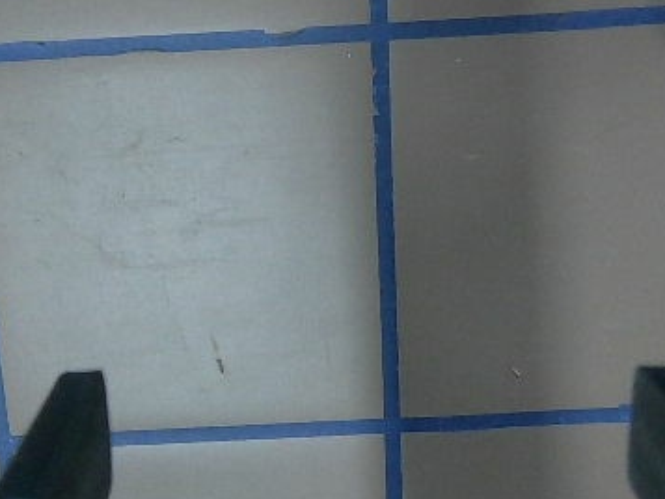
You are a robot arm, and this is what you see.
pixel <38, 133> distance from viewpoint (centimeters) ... 47.7
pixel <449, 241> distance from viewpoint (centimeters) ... 50.1
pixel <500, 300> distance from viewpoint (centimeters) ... 51.0
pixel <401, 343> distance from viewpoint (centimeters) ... 51.2
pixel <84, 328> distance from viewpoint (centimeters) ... 50.2
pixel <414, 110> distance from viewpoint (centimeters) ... 48.5
